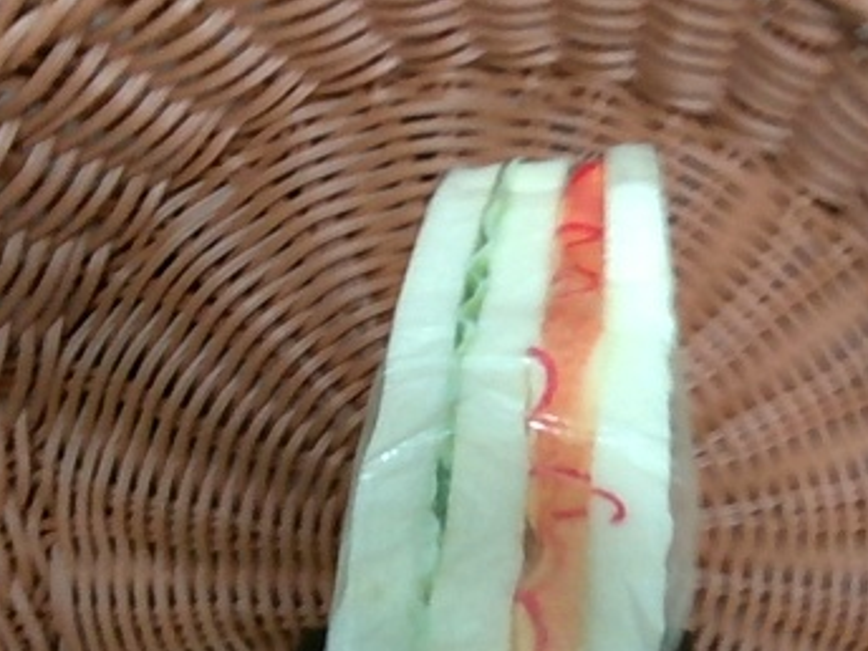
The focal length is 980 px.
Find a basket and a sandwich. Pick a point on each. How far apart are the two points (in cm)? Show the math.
Basket: pixel (64, 425), depth: about 22.9 cm
Sandwich: pixel (518, 528), depth: about 14.5 cm
Difference in the image plane: about 11.2 cm
Depth difference = 22.9 - 14.5 = 8.4 cm
Distance = sqrt(difference in the image plane^2 + depth difference^2) = sqrt(11.2^2 + 8.4^2) = 14.0 cm
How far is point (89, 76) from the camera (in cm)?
19.1
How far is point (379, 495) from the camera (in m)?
0.15
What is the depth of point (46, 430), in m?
0.23
